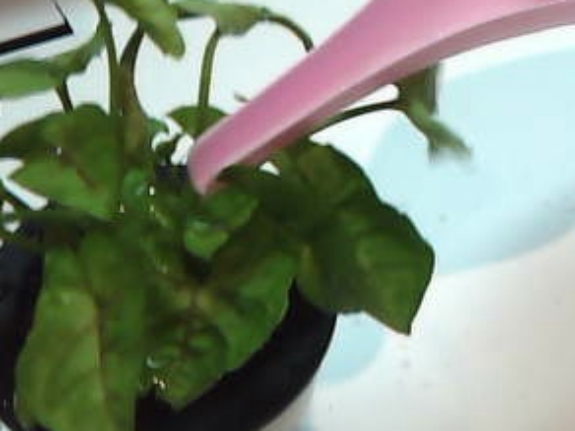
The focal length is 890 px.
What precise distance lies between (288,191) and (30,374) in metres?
0.09

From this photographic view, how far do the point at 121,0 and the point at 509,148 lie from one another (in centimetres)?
35.6

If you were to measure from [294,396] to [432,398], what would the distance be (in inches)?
6.10

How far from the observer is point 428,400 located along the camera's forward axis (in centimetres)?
46.1

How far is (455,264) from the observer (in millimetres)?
512

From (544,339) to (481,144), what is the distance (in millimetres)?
147

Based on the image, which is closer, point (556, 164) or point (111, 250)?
point (111, 250)

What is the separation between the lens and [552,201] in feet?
1.77

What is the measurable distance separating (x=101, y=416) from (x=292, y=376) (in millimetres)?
109

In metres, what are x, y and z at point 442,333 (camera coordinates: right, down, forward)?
(0.084, 0.065, 0.485)

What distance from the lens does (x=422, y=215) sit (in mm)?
536

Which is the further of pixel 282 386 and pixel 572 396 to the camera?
pixel 572 396

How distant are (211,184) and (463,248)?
279mm

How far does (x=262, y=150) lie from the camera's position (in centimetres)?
26.6

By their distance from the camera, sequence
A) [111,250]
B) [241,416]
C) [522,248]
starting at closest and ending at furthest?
1. [111,250]
2. [241,416]
3. [522,248]

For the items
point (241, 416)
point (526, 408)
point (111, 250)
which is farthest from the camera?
point (526, 408)

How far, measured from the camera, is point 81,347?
9.69 inches

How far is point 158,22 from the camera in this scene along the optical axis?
0.27 metres

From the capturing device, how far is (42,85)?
232 millimetres

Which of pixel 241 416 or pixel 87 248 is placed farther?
pixel 241 416

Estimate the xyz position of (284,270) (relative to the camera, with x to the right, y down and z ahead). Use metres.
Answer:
(-0.001, 0.017, 0.273)

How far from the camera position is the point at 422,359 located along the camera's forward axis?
0.48m

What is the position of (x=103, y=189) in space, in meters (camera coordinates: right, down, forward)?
(-0.053, -0.008, 0.272)
